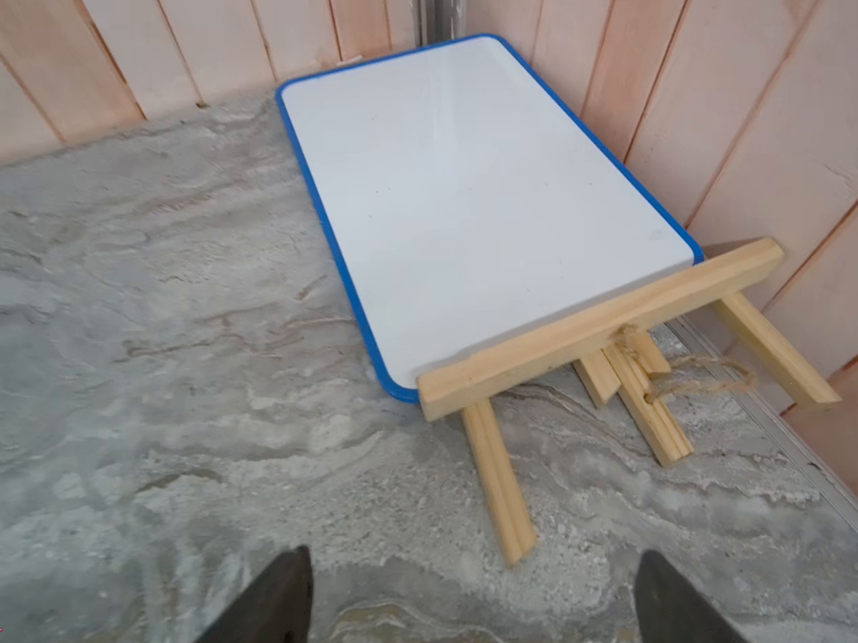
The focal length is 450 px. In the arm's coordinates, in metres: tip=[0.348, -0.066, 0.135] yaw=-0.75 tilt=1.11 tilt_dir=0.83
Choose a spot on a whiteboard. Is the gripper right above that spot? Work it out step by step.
Whiteboard: pixel (481, 197)
Where the gripper would land: (477, 629)
Offset right in the image ≈ 0.001 m
Offset up in the image ≈ 0.239 m
Image right, in the arm's axes = (cos(yaw), sin(yaw)) = (cos(-0.75), sin(-0.75)) = (0.732, -0.682)
Image up, in the arm's axes = (-sin(yaw), cos(yaw)) = (0.682, 0.732)
Move = offset right × image right + offset up × image up = 0.001 × (0.732, -0.682) + 0.239 × (0.682, 0.732) = (0.164, 0.174) m
Goal = tip + move = (0.348, -0.066) + (0.164, 0.174) = (0.512, 0.108) m
Length of the move = √(0.164² + 0.174²) = 0.239 m
Lined up (within 0.02 m)? 0.239 ≥ 0.02, so no
